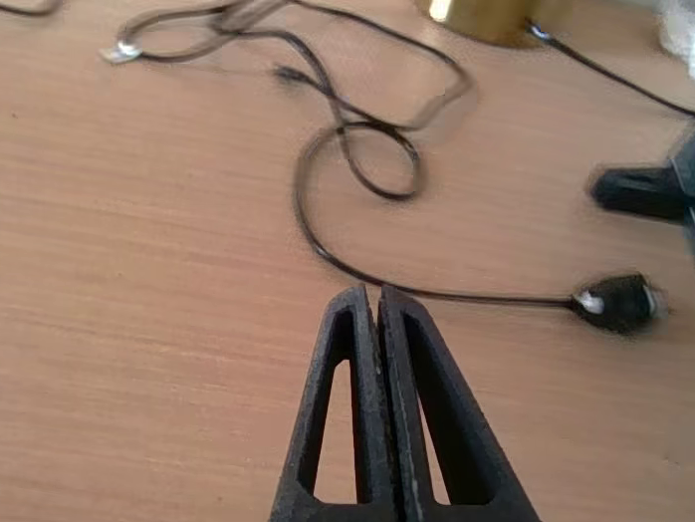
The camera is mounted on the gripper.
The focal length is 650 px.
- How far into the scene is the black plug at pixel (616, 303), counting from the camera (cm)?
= 33.3
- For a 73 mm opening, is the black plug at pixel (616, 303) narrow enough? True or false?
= True
